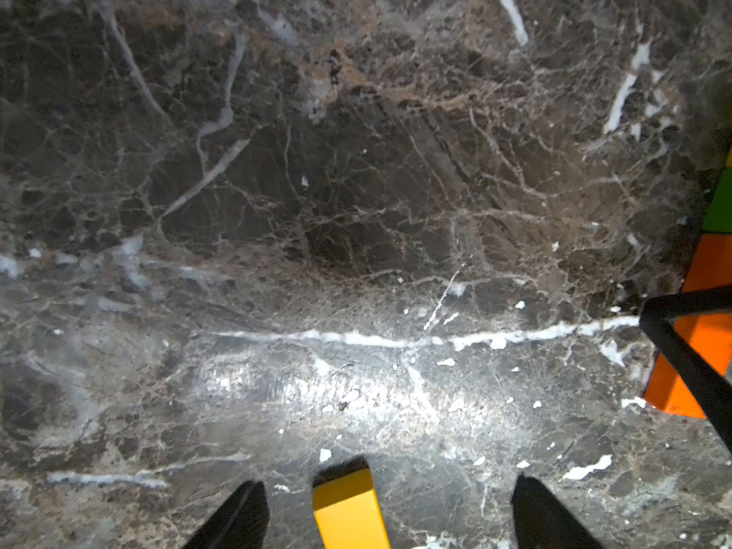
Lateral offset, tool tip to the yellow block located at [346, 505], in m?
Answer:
0.018 metres left
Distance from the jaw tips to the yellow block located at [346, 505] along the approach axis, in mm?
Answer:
41 millimetres
